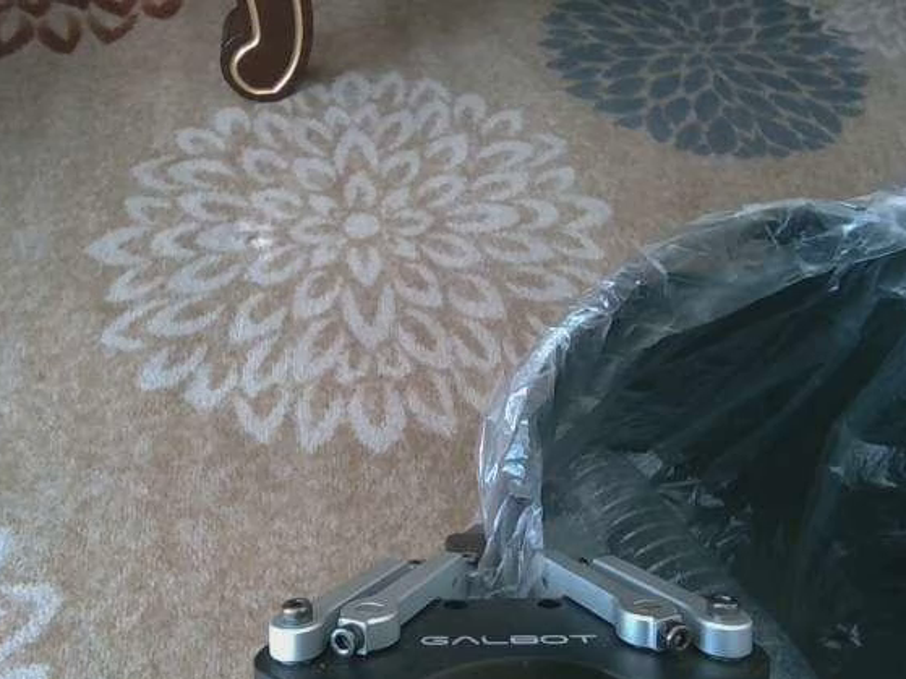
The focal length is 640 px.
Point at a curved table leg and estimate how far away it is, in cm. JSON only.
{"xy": [266, 39], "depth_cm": 60.5}
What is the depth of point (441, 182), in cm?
60.5
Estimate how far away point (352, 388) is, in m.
0.49
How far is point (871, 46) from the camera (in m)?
0.76
